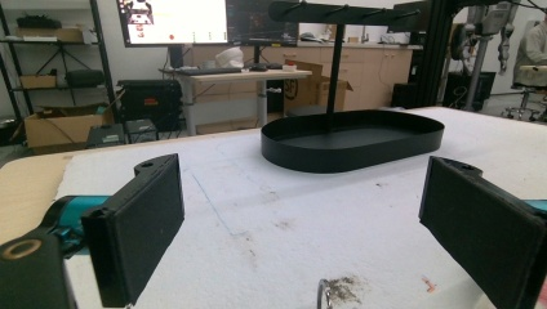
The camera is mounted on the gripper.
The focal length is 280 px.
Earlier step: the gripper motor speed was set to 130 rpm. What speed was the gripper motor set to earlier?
130 rpm
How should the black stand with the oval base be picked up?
Grip it firmly by the upright post or the rim and keep it level so it doesn't tip.
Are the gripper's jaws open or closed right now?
They are open.
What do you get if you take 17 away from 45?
Taking 17 away from 45 leaves 28.
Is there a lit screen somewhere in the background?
Yes, there is.
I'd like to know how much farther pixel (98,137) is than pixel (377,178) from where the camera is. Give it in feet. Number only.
3.5
